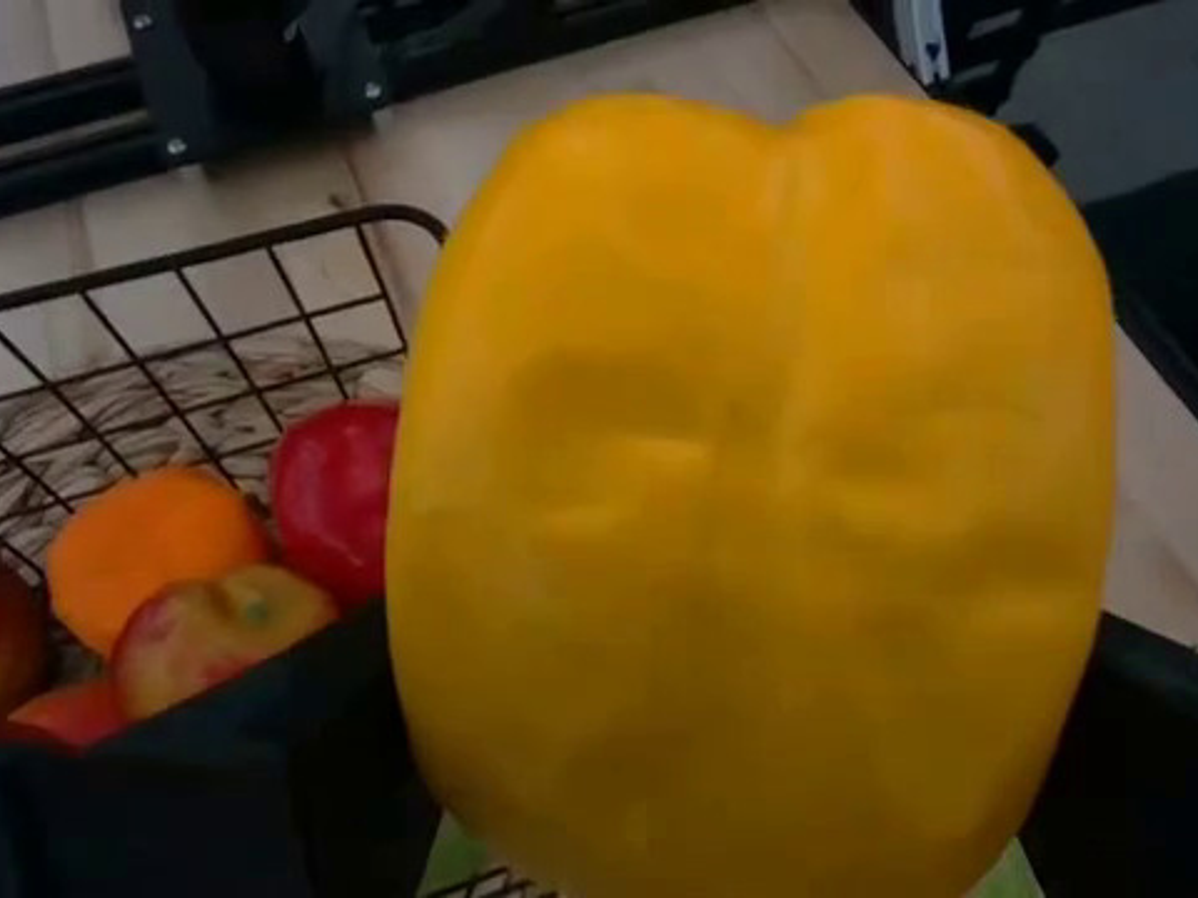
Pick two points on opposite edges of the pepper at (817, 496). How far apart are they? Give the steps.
Physical span ≈ 6.4 cm
Edge pixels: (390, 496), (1111, 496)
Span in pixels = 1111 - 390 = 721 px
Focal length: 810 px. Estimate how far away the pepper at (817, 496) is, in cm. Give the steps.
Distance = focal length · physical span / span in pixels = 810 · 6.4 / 721 = 7.2 cm
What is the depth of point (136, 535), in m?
0.275
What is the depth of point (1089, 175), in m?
0.489
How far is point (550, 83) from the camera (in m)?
0.482
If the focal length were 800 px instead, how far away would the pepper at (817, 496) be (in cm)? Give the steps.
Distance = focal length · physical span / span in pixels = 800 · 6.4 / 721 = 7.1 cm
